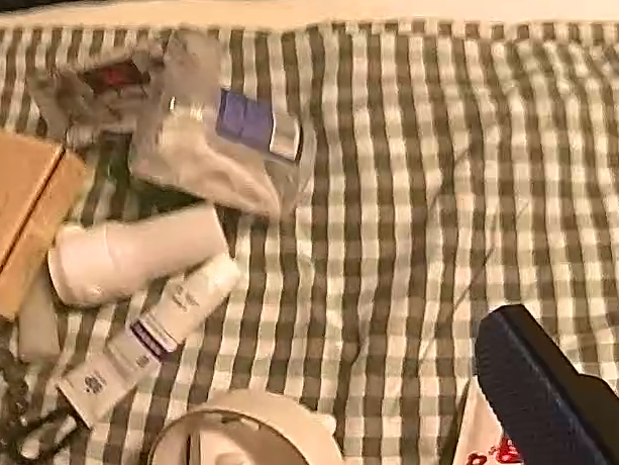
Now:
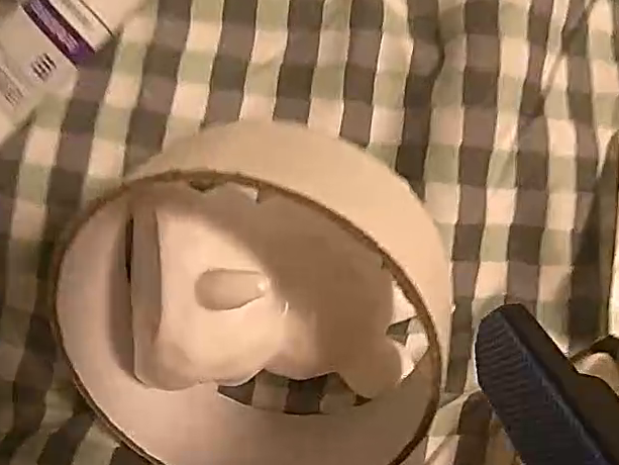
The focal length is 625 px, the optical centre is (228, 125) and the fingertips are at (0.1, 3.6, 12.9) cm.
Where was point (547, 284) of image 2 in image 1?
out of view
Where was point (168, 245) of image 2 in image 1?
[202, 444]
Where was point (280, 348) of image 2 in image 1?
out of view
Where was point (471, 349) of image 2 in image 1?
out of view
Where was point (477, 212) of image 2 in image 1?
[376, 431]
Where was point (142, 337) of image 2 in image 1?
out of view
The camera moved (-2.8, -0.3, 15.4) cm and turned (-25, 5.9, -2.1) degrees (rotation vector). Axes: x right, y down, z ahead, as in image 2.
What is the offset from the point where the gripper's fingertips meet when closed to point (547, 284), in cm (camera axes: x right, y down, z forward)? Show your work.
Same point in image 1: out of view, so can't triangulate
Depth ≈ 14.6 cm
Right of the camera ≈ 8.4 cm
Down from the camera ≈ 4.2 cm
Offset = (right, down, depth) − fingertips = (8.4, 4.2, 14.6) − (0.1, 3.6, 12.9) = (8.3, 0.6, 1.7) cm
Is that point where the fingertips would close? no
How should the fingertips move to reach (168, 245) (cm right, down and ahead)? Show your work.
Same point in image 1: (202, 444)
Lens distortion: too large to triangulate
Depth ≈ 12.0 cm
Right of the camera = (x − centre x) × depth ÷ focal length = (168 − 228) × 12.0 ÷ 625 = -1.2 cm
Down from the camera = (y − centre y) × depth ÷ focal length = (245 − 125) × 12.0 ÷ 625 = 2.3 cm
Offset = (right, down, depth) − fingertips = (-1.2, 2.3, 12.0) − (0.1, 3.6, 12.9) = (-1.3, -1.3, -0.9) cm
Is that point where the fingertips would close? maybe
